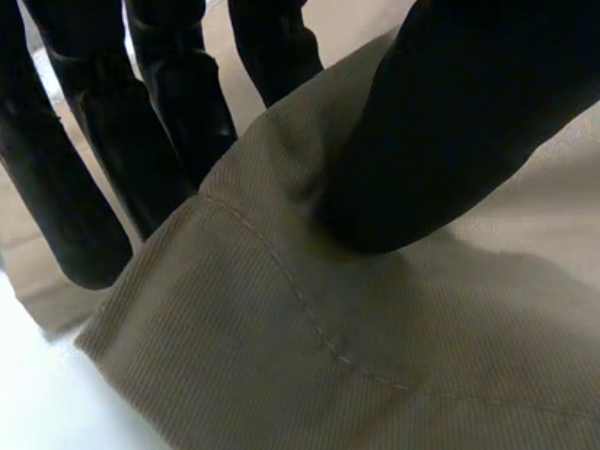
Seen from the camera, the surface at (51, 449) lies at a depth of 6.8 in.
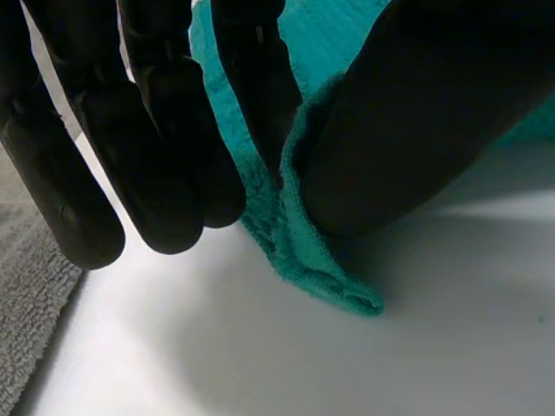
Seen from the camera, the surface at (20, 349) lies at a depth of 8.0 in.
